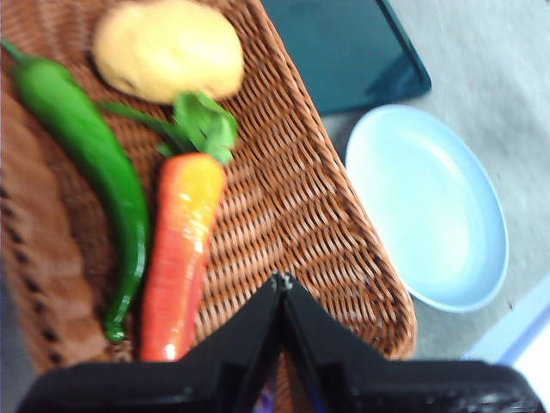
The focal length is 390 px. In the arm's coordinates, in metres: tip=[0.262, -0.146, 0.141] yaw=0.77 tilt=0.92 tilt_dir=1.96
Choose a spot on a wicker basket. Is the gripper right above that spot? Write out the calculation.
Wicker basket: pixel (293, 215)
Going straight down, the gripper lands at: (200, 332)
Error right in the image: about 0.062 m
Error up in the image: about 0.086 m
Image right, in the arm's axes = (cos(yaw), sin(yaw)) = (cos(0.77), sin(0.77)) = (0.718, 0.696)
Image up, in the arm's axes = (-sin(yaw), cos(yaw)) = (-0.696, 0.718)
Move = error right * image right + error up * image up = 0.062 * (0.718, 0.696) + 0.086 * (-0.696, 0.718) = (-0.015, 0.105) m
New position = tip + move = (0.262, -0.146) + (-0.015, 0.105) = (0.247, -0.041) m
Length of the move = sqrt((-0.015)^2 + 0.105^2) = 0.106 m
Lined up (within 0.02 m)? 0.106 >= 0.02, so no
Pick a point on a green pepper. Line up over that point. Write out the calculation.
Green pepper: pixel (48, 89)
Going straight down, the gripper lands at: (200, 332)
Error right in the image: about -0.101 m
Error up in the image: about 0.117 m
Image right, in the arm's axes = (cos(yaw), sin(yaw)) = (cos(0.77), sin(0.77)) = (0.718, 0.696)
Image up, in the arm's axes = (-sin(yaw), cos(yaw)) = (-0.696, 0.718)
Move = error right * image right + error up * image up = -0.101 * (0.718, 0.696) + 0.117 * (-0.696, 0.718) = (-0.154, 0.014) m
New position = tip + move = (0.262, -0.146) + (-0.154, 0.014) = (0.108, -0.132) m
Length of the move = sqrt((-0.154)^2 + 0.014^2) = 0.155 m
Already lined up (within 0.02 m)? 0.155 >= 0.02, so no
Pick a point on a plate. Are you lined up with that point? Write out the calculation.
Plate: pixel (424, 189)
Going straight down, the gripper lands at: (200, 332)
Error right in the image: about 0.229 m
Error up in the image: about 0.162 m
Image right, in the arm's axes = (cos(yaw), sin(yaw)) = (cos(0.77), sin(0.77)) = (0.718, 0.696)
Image up, in the arm's axes = (-sin(yaw), cos(yaw)) = (-0.696, 0.718)
Move = error right * image right + error up * image up = 0.229 * (0.718, 0.696) + 0.162 * (-0.696, 0.718) = (0.052, 0.276) m
New position = tip + move = (0.262, -0.146) + (0.052, 0.276) = (0.314, 0.130) m
Length of the move = sqrt(0.052^2 + 0.276^2) = 0.281 m
Lined up (within 0.02 m)? 0.281 >= 0.02, so no
